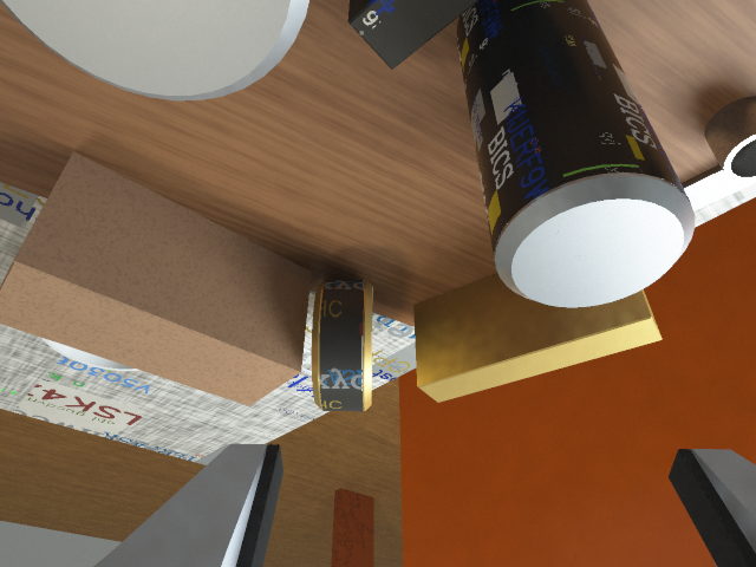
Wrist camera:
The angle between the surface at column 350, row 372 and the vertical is 55 degrees.
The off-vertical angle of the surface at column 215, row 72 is 90 degrees.
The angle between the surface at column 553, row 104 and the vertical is 0 degrees.
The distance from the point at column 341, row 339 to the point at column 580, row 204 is 20.0 cm.
